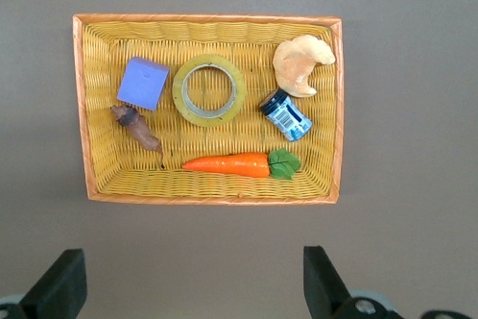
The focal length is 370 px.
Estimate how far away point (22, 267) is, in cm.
66.1
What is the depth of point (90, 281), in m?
0.665
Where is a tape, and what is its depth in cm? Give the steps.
Pixel: (200, 116)
Edges: (183, 65), (234, 116)
Apparent span = sqrt((234 - 183)**2 + (116 - 65)**2) = 72 px
Actual span ~ 11.3 cm
Depth = focal length * actual span / apparent span = 370 * 11.3 / 72 = 58.1 cm
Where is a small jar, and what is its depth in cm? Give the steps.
Pixel: (278, 107)
Edges: (268, 96), (304, 134)
Apparent span = sqrt((304 - 268)**2 + (134 - 96)**2) = 52 px
Actual span ~ 8.1 cm
Depth = focal length * actual span / apparent span = 370 * 8.1 / 52 = 57.6 cm
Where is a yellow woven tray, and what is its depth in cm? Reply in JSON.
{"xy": [125, 173], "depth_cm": 62.0}
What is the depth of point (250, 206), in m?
0.648
